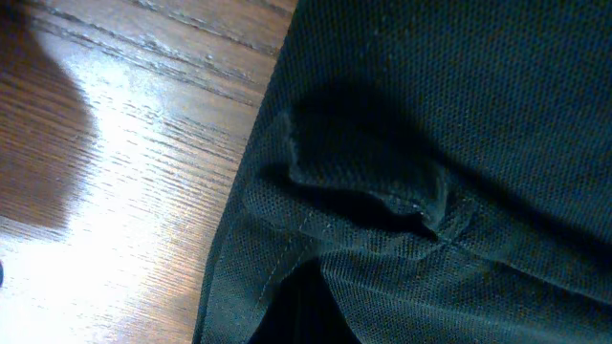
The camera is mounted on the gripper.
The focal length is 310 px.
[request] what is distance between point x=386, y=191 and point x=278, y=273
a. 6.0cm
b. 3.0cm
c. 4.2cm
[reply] c
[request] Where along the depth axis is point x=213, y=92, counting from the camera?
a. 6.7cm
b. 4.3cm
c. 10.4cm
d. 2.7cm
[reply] a
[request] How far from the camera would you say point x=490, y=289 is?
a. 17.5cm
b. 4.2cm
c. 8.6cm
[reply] c
